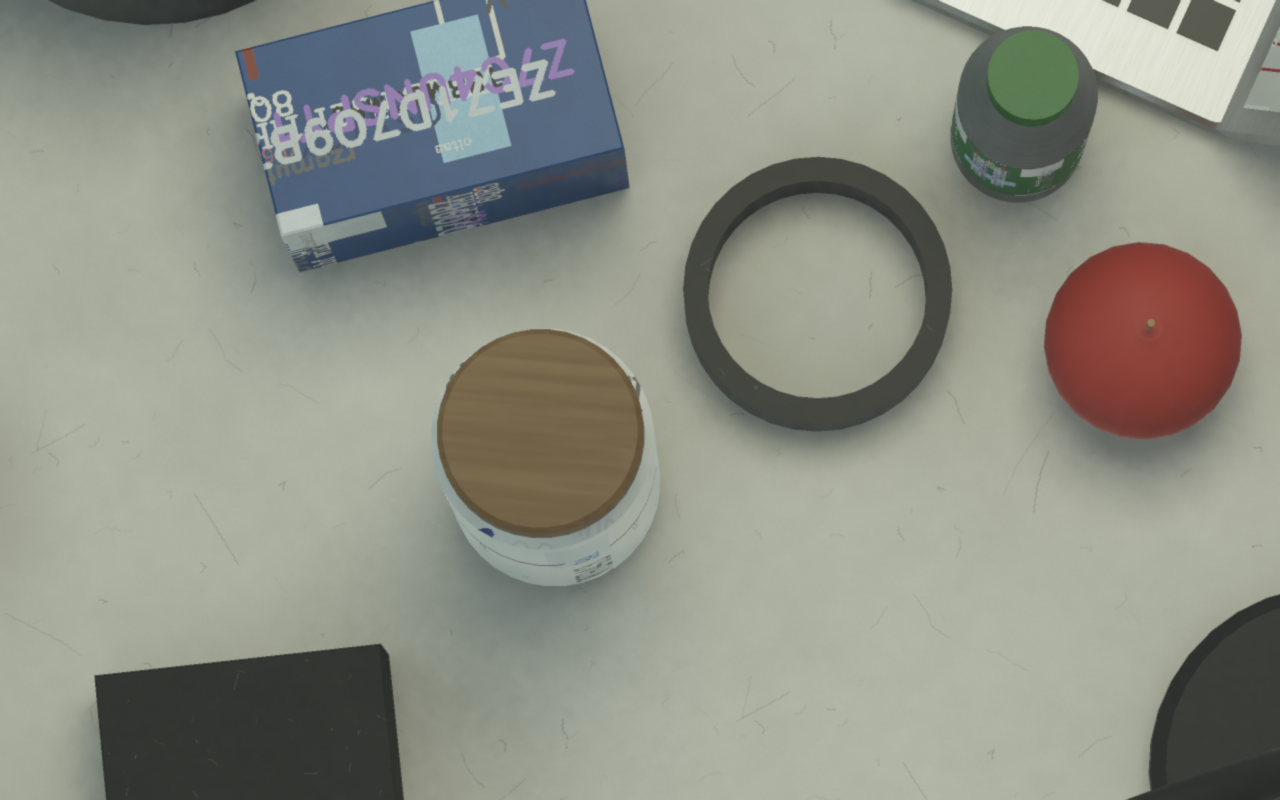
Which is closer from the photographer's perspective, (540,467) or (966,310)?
(540,467)

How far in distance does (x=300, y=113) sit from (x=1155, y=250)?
29.5cm

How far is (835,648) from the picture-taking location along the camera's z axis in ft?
6.241

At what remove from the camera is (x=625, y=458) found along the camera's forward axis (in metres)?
1.769

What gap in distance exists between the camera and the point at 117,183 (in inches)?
75.98

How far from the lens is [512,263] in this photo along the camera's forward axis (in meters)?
1.923

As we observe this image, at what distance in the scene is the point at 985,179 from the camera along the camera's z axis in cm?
189.6

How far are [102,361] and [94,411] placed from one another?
0.059 feet

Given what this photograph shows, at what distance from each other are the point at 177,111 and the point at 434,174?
0.128 meters

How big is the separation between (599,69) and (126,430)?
21.6cm

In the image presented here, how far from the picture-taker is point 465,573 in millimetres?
1909

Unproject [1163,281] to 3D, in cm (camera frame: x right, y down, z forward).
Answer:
(17.7, -4.0, 185.8)

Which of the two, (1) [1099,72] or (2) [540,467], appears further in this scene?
(1) [1099,72]

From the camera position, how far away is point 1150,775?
1.881 metres

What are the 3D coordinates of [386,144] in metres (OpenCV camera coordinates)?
(-0.086, -0.086, 1.851)

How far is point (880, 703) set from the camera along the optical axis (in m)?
1.899

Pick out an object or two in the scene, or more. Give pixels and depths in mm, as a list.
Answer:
- jar (547, 456): 1769 mm
- bottle (1023, 113): 1814 mm
